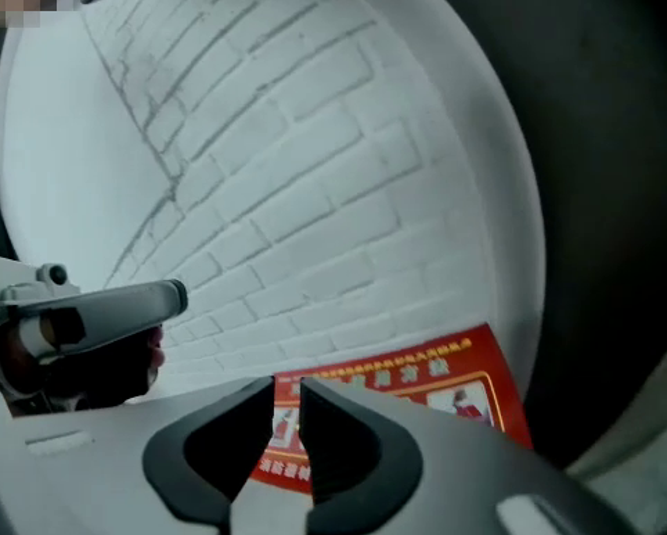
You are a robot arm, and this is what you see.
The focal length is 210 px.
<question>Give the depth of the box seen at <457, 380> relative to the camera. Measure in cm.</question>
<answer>Depth: 20.6 cm.</answer>
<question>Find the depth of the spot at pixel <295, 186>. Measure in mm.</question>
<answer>Maybe 277 mm.</answer>
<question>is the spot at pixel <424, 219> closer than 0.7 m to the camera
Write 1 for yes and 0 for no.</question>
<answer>1</answer>
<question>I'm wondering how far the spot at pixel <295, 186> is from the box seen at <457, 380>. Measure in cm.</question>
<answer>It comes to 31.1 cm.</answer>
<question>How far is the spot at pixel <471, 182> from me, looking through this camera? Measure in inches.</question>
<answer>Estimated at 9.5 in.</answer>
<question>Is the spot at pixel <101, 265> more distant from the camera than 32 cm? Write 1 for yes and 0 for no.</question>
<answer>1</answer>
